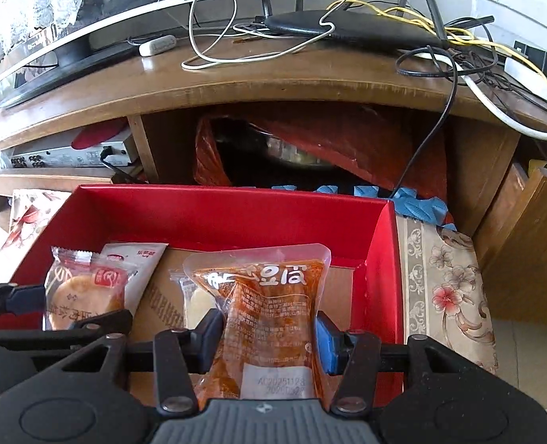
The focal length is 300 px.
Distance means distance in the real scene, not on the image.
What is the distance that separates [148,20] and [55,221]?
0.59 meters

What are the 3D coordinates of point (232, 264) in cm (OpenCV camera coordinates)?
(-2.2, 2.2, 15.3)

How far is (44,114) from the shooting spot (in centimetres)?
26.9

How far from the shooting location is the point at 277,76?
22.0cm

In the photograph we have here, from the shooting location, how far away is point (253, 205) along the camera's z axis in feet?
0.71

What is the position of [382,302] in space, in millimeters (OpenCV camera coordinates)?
(66, 47, 164)

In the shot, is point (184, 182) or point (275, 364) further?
point (184, 182)

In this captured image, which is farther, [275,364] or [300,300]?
[300,300]

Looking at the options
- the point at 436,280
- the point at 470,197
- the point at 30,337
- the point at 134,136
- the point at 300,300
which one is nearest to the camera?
the point at 30,337

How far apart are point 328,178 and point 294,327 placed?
241 millimetres

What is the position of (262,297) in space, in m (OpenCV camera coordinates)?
(-0.005, 0.036, 0.137)

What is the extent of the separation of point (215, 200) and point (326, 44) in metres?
0.24

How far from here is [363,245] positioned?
0.23m

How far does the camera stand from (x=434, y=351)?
7.5cm

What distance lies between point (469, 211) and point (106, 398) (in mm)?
427

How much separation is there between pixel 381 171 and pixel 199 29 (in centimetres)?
49.1

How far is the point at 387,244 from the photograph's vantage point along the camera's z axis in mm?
174

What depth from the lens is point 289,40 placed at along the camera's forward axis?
32.4cm

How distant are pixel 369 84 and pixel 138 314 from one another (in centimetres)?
26.3

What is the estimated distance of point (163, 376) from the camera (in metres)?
0.06

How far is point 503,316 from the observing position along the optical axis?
0.30 metres

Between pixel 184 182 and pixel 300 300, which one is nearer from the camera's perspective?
pixel 300 300

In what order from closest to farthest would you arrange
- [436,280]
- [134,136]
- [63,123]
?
[436,280] < [63,123] < [134,136]
